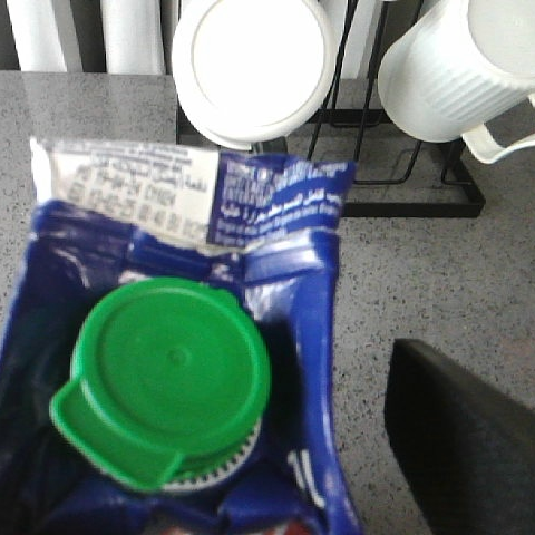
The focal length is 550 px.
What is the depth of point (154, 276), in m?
0.10
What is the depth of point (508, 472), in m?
0.07
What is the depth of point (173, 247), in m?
0.10
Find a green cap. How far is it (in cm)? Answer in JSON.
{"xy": [168, 376], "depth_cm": 8.2}
